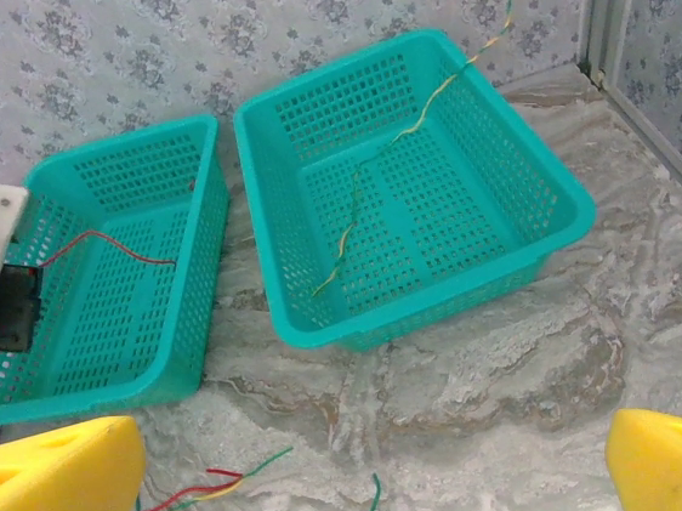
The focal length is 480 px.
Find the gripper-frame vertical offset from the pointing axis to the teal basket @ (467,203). down 0.095 m
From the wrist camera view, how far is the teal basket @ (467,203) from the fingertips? about 0.447 m
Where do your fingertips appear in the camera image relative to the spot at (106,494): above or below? above
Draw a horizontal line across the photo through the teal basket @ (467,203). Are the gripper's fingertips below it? yes
